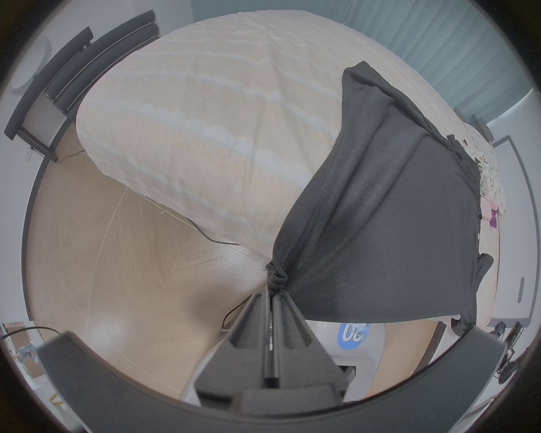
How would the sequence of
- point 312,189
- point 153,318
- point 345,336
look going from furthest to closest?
1. point 153,318
2. point 345,336
3. point 312,189

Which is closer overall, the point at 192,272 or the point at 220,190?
the point at 220,190

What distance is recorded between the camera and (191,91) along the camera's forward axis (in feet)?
0.417

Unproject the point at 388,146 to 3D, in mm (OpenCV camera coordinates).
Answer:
(143, -84, 136)

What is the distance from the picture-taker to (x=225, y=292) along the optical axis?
479 millimetres

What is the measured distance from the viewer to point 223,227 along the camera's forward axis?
174 millimetres

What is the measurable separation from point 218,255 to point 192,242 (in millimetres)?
110

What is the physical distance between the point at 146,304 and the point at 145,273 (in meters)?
0.131

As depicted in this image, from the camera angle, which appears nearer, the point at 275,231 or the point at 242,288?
the point at 275,231

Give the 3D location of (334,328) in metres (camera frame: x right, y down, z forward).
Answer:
(0.139, 0.242, 0.252)

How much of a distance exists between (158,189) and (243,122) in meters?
0.144

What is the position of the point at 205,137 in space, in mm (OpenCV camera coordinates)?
(-60, -73, 120)

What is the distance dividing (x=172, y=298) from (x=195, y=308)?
3.95 inches

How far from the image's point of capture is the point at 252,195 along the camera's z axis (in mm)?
124

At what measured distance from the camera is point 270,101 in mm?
134

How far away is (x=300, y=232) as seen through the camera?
114 millimetres

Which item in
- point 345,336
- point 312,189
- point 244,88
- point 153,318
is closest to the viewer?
point 312,189

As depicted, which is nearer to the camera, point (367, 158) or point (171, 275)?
point (367, 158)

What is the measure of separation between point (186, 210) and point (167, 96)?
0.150 m

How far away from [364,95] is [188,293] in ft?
2.300

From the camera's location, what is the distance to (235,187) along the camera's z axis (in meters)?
0.124

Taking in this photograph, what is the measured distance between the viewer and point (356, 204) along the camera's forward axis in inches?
4.91

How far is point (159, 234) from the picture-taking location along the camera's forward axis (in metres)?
0.484
